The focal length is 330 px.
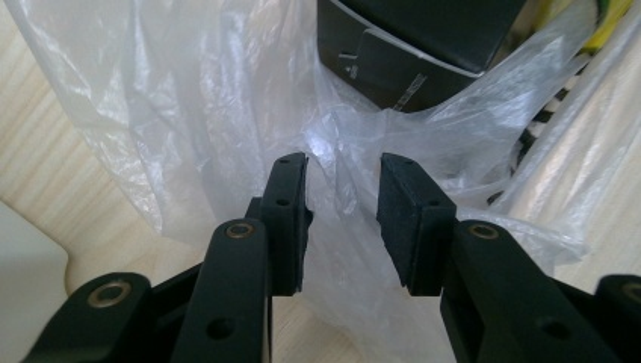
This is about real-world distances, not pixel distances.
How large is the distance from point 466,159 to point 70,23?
0.178 m

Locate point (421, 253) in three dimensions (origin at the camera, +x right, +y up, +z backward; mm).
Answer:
(24, -17, -78)

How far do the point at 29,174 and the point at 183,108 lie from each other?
0.072 meters

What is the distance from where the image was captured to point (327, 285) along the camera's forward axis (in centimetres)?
12.9

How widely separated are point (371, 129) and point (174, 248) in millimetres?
91

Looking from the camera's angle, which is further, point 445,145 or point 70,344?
point 445,145

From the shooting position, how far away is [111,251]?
0.132 meters

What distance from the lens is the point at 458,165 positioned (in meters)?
0.122

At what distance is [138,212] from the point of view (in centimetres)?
13.3

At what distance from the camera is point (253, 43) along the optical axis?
140 mm

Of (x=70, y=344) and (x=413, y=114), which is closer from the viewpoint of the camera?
(x=70, y=344)

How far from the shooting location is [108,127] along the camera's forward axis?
13.8cm

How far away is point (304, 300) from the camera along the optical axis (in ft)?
0.421

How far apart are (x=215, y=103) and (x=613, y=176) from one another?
0.165 metres

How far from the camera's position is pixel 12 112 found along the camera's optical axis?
14.0 cm

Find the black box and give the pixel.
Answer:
[408,52]

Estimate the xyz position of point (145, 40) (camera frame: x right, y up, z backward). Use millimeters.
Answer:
(-76, 61, -141)
